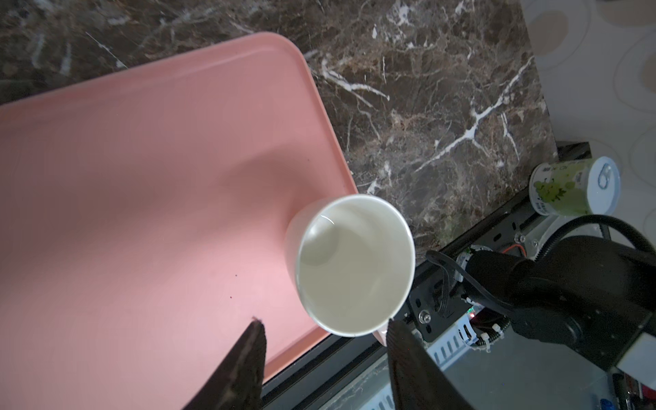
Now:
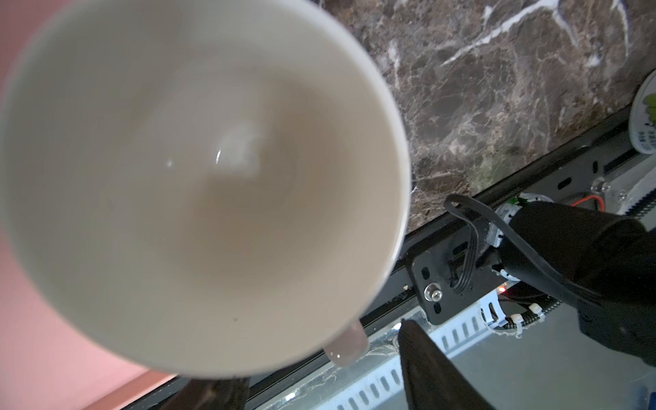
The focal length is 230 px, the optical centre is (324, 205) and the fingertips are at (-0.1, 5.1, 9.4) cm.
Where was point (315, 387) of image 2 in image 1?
[348, 399]
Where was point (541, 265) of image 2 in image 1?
[482, 291]
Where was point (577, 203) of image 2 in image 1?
[506, 250]
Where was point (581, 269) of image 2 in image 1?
[507, 293]
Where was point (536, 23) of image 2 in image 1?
[464, 146]
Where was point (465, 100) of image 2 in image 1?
[430, 190]
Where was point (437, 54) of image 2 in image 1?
[411, 166]
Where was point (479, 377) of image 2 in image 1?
[464, 386]
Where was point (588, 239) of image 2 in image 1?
[507, 273]
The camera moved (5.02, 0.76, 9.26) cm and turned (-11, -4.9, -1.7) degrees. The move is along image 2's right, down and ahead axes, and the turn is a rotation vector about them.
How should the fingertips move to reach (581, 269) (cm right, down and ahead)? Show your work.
Match in image 1: (507, 293)
Lens distortion: small
With the camera's turn undone = (507, 293) rotated by (11, 4.9, 1.7) degrees = (527, 255)
Disparity in x = 527 - 581 = -54 px
Pixels from centre = 527 - 324 = 203 px
Depth = (focal length * move right - pixels from centre * move ahead) / disparity = (230 * 5.02 - 203 * 9.26) / (-54) = (1154.6 - 1879.78) / (-54) = -725.18 / (-54) = 13.4 cm
Right of the camera: about 15.0 cm
Down from the camera: about 3.5 cm
Offset = (right, down, depth) - fingertips = (15.0, 3.5, 13.4) - (-0.1, 5.1, 9.4) = (15.1, -1.6, 4.0) cm
Between the fingers? no
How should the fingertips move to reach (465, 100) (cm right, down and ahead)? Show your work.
Match in image 1: (430, 190)
Lens distortion: small, but non-square pixels can throw off triangulation
Depth: about 17.3 cm
Right of the camera: about 10.6 cm
Down from the camera: about -7.4 cm
Offset = (right, down, depth) - fingertips = (10.6, -7.4, 17.3) - (-0.1, 5.1, 9.4) = (10.7, -12.5, 7.9) cm
Between the fingers? no
